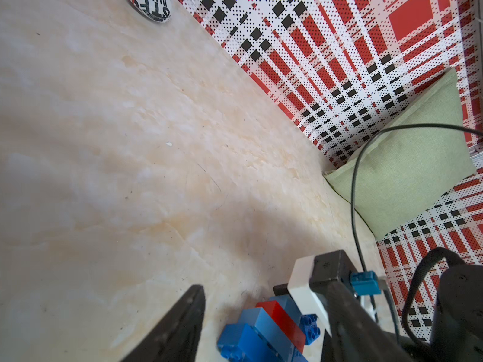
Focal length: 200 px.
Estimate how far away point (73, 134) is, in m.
0.180
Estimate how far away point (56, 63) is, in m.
0.191
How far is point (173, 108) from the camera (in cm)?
27.9
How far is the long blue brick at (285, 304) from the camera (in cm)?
25.2
